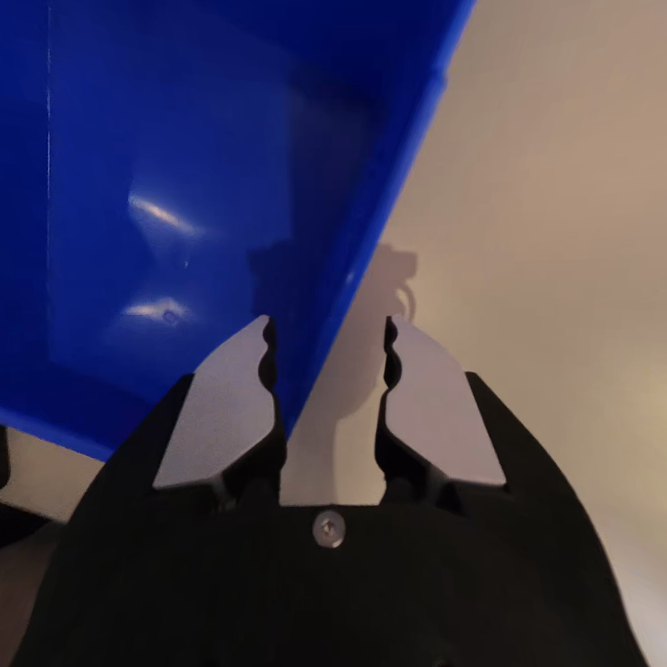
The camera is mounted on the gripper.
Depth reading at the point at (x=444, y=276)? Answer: 18.2 cm.
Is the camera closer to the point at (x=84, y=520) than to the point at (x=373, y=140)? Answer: yep
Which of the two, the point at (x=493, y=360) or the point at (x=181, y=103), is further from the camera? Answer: The point at (x=493, y=360), I'd say.
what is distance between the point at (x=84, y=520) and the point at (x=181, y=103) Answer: approx 20.0 cm
